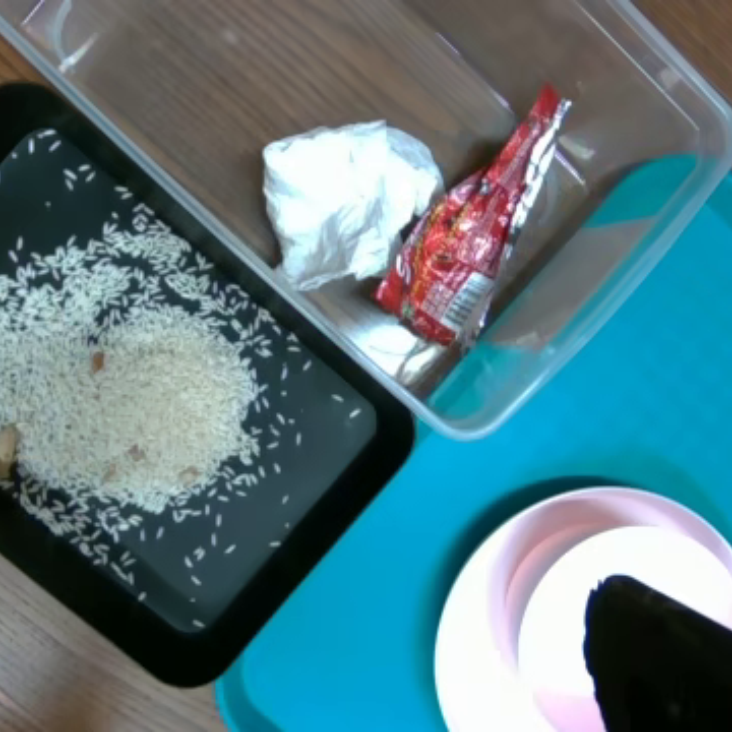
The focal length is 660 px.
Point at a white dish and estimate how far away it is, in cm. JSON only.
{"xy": [486, 700], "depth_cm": 37.6}
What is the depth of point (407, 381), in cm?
36.5
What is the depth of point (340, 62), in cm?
36.0
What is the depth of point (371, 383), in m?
0.362
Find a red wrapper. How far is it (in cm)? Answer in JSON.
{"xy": [438, 285], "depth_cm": 33.8}
